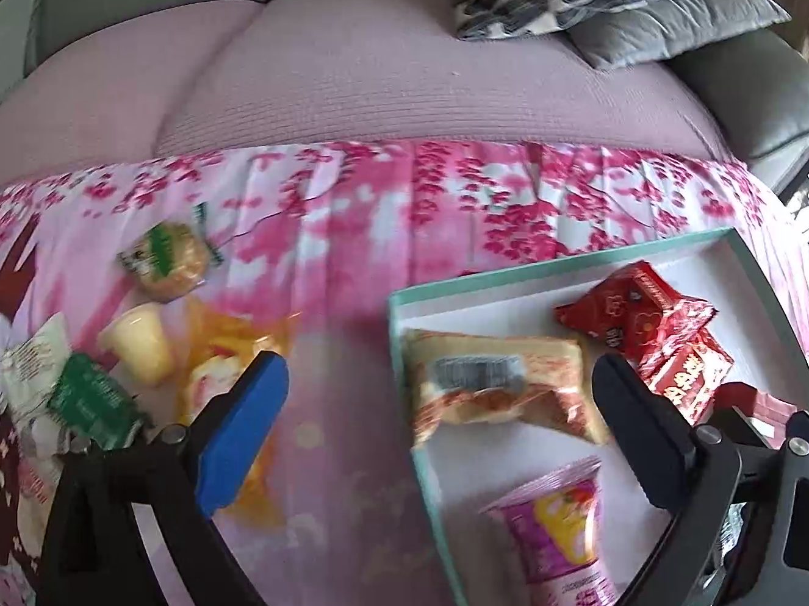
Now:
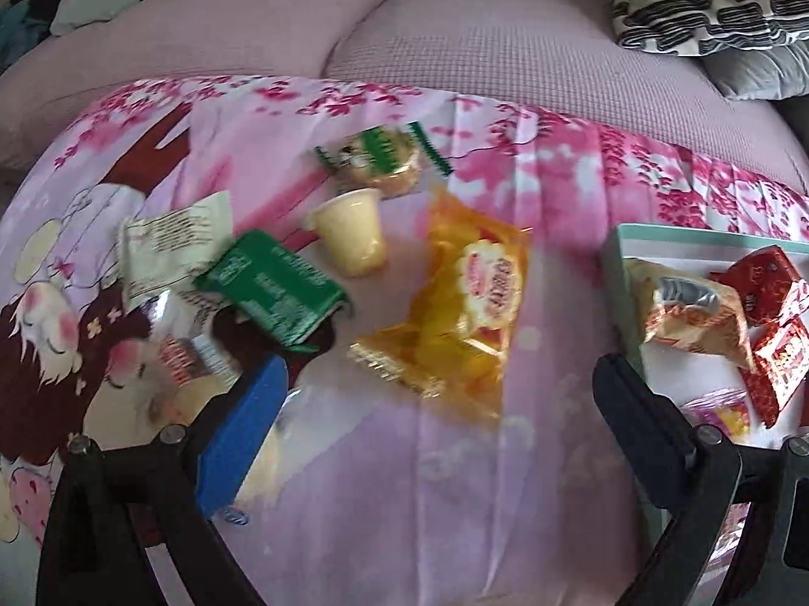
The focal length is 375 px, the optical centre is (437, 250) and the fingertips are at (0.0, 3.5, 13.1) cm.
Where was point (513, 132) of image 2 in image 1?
[306, 185]
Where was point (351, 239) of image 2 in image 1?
[136, 357]
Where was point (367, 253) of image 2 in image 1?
[153, 366]
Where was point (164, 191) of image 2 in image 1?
[22, 317]
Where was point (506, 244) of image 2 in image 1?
[242, 355]
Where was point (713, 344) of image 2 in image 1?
[539, 420]
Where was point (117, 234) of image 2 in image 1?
out of view
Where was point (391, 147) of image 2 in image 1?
[169, 245]
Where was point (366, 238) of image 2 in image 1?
[149, 352]
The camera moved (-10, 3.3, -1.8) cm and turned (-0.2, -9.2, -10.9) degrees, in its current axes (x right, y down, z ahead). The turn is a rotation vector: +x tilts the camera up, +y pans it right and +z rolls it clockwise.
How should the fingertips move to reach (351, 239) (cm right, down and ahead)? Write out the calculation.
Same point in image 1: (136, 357)
Lens distortion: too large to triangulate
Depth: about 18.9 cm
Right of the camera = (x - centre x) * depth / focal length = (351 - 437) * 18.9 / 375 = -4.3 cm
Down from the camera = (y - centre y) * depth / focal length = (239 - 250) * 18.9 / 375 = -0.6 cm
Offset = (right, down, depth) - fingertips = (-4.3, -0.6, 18.9) - (0.0, 3.5, 13.1) = (-4.3, -4.1, 5.8) cm
Would closing now pinch that exact spot? no
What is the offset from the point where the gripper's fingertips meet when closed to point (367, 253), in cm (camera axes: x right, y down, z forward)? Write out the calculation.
Same point in image 1: (153, 366)
Lens distortion: too large to triangulate
Depth: about 19.3 cm
Right of the camera = (x - centre x) * depth / focal length = (367 - 437) * 19.3 / 375 = -3.6 cm
Down from the camera = (y - centre y) * depth / focal length = (253 - 250) * 19.3 / 375 = 0.2 cm
Offset = (right, down, depth) - fingertips = (-3.6, 0.2, 19.3) - (0.0, 3.5, 13.1) = (-3.6, -3.3, 6.2) cm
Would closing now pinch that exact spot? no
